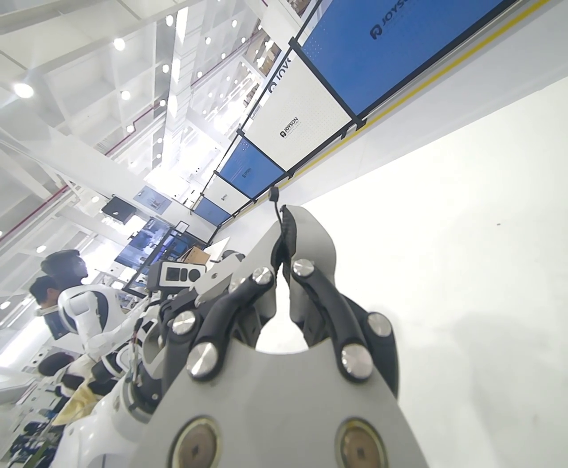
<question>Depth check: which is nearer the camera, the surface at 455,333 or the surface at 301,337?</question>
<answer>The surface at 455,333 sits closer.</answer>
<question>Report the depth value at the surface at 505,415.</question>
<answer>Depth: 6.2 in.</answer>
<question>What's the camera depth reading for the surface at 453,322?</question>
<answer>Somewhere near 8.5 in.</answer>
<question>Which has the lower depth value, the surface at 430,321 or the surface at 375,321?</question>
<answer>I'd say the surface at 375,321.</answer>
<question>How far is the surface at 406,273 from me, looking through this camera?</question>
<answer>Maybe 11.2 in.</answer>
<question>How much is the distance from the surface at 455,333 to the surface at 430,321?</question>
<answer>I'd say 1.0 in.</answer>
